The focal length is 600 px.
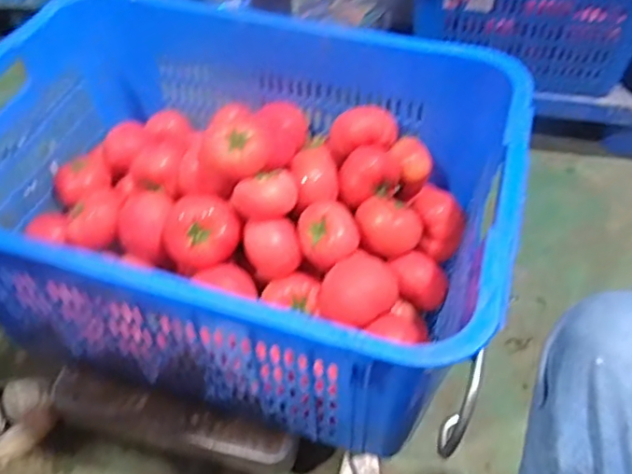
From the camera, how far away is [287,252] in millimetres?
706

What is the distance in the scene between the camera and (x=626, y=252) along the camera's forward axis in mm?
1037

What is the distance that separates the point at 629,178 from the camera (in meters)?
1.136

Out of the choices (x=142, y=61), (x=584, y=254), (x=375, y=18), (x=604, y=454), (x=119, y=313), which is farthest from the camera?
(x=375, y=18)

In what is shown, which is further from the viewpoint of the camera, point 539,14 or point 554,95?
point 554,95

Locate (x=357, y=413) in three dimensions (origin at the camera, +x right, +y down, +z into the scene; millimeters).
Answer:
(41, 179, 617)

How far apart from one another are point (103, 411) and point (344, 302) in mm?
381

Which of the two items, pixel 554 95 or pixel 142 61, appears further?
pixel 554 95

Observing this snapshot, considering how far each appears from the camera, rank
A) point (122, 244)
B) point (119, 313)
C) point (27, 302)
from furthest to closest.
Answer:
point (122, 244) > point (27, 302) > point (119, 313)

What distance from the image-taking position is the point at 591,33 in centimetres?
99.8

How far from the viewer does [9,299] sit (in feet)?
2.228

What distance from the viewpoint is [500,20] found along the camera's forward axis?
101.3 centimetres

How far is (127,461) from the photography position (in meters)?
0.862

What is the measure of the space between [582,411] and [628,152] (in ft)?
2.997

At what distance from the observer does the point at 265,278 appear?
741 mm

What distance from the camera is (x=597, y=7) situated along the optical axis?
0.964 metres

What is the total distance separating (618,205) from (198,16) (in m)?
0.796

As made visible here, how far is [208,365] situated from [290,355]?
4.61 inches

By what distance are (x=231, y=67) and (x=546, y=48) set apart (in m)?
0.563

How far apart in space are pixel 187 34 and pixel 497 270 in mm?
571

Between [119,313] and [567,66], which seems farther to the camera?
[567,66]

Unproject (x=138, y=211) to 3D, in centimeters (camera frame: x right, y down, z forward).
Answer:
(-22.6, -3.3, 76.5)

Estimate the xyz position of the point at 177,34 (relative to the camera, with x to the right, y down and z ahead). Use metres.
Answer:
(-0.198, -0.290, 0.852)
